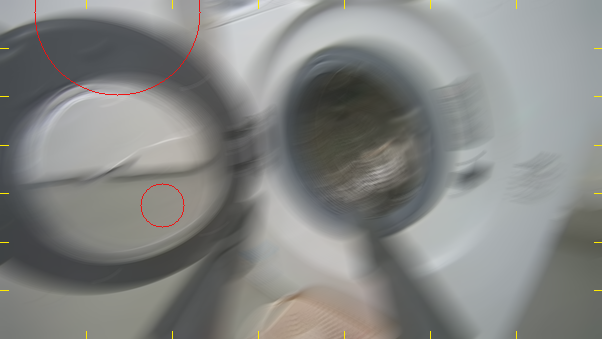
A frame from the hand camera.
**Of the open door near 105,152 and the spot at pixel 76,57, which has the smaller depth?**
spot at pixel 76,57

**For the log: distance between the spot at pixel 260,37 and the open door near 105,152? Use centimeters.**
34.3

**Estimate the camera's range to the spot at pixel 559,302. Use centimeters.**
64.2

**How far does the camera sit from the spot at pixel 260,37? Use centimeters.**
47.6

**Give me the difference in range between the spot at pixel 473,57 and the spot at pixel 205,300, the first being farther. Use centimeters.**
21.9

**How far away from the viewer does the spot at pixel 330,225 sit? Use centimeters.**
51.0

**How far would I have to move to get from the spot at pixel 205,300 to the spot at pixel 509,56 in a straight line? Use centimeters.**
34.7

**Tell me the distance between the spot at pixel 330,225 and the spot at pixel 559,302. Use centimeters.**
75.2

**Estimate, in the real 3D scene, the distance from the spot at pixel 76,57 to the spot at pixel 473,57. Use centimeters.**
52.3

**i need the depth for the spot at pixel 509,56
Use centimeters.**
25.5

